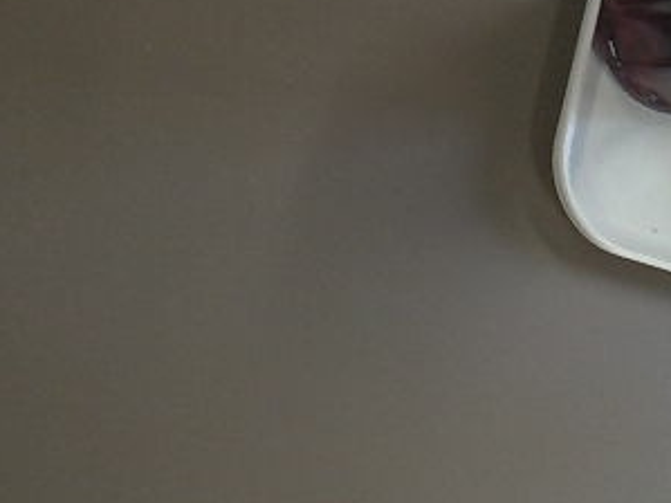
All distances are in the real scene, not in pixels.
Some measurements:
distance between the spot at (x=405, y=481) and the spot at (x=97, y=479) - 10 centimetres
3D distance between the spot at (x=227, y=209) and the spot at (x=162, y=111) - 4 centimetres
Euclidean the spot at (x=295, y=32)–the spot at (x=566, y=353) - 15 centimetres
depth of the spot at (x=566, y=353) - 37 centimetres
